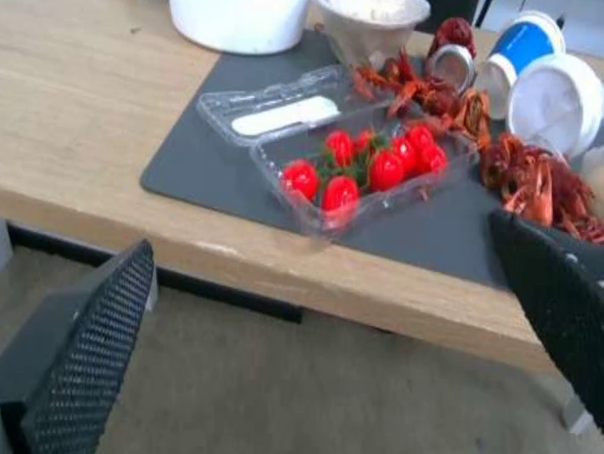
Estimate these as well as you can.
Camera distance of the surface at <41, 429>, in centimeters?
The camera is 7.3 cm from the surface at <41, 429>.

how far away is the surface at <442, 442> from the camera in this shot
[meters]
Around 1.037 m.

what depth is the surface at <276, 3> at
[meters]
About 0.467 m from the camera.

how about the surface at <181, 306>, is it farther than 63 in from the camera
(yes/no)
No.

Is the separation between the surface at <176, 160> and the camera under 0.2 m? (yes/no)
No.

